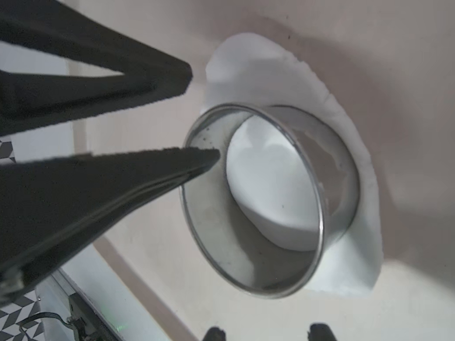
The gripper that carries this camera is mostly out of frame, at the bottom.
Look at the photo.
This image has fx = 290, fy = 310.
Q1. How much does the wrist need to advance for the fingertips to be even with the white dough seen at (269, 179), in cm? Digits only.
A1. 5.4

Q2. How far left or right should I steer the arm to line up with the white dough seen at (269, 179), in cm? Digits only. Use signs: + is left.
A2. -0.8

